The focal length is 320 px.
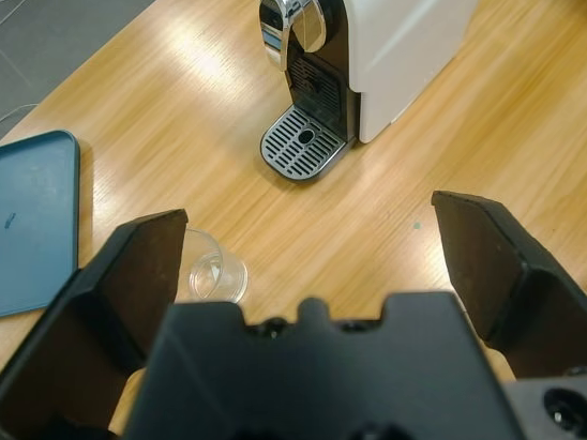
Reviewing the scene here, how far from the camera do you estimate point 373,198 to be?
1.171 ft

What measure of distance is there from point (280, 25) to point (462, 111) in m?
0.253

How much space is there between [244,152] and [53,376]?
35.9cm

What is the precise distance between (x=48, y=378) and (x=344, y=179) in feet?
1.099

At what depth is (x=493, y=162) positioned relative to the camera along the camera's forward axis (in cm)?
34.5

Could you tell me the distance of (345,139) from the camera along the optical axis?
1.161 ft

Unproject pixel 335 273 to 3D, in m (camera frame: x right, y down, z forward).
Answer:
(0.046, 0.058, 0.338)

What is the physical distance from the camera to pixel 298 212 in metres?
0.367

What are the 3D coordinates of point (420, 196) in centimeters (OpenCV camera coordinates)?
(14.1, -2.6, 34.8)

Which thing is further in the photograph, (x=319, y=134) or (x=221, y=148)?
(x=221, y=148)

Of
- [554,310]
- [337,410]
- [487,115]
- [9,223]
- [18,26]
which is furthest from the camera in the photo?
[18,26]

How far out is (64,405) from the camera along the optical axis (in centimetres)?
6.6

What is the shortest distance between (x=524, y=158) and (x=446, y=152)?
0.271ft

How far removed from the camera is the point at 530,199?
0.325 metres

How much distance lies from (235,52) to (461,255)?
0.454 m

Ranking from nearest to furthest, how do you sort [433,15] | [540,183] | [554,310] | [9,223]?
[554,310] < [433,15] < [540,183] < [9,223]

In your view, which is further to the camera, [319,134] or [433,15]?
[319,134]

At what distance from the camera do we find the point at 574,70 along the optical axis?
1.184 ft

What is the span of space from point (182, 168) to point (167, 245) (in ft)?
1.076

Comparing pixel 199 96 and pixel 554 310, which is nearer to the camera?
pixel 554 310

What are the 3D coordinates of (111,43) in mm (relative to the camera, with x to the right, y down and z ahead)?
(-276, -269, 508)

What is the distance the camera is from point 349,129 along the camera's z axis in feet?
1.098

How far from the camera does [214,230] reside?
1.241 feet
